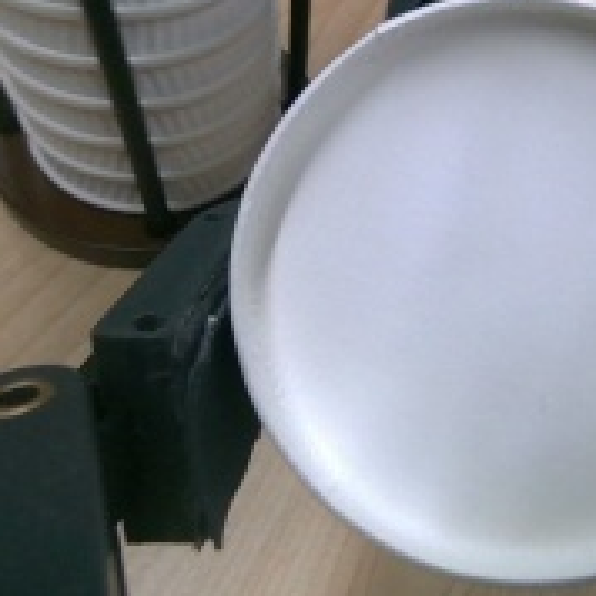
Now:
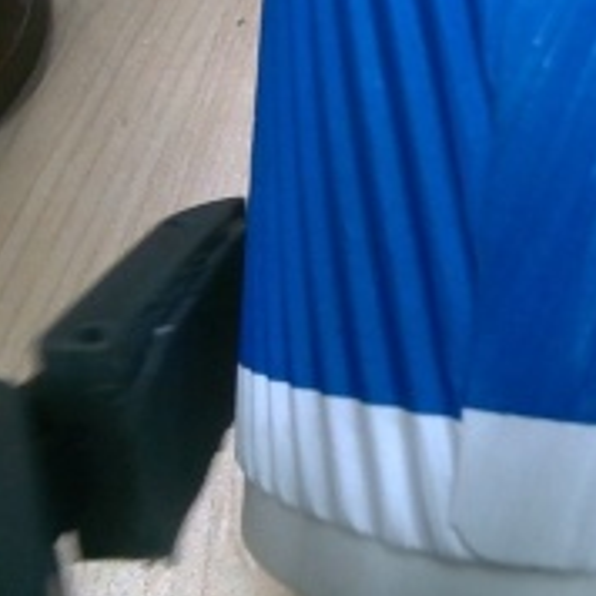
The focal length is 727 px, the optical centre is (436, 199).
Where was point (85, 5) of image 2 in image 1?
hidden
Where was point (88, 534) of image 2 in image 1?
on the gripper
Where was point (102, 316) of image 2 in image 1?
on the gripper
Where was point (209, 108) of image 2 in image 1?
hidden
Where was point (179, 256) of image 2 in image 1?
on the gripper
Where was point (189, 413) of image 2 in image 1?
on the gripper
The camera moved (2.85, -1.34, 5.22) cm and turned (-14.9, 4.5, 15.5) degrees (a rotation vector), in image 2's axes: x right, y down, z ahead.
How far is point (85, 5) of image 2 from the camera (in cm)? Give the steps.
In image 1: hidden, so can't triangulate
Depth by eye ≈ 19.1 cm
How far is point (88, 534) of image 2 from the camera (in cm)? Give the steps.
In image 1: it moves with the camera, so can't triangulate
Depth by eye ≈ 6.4 cm
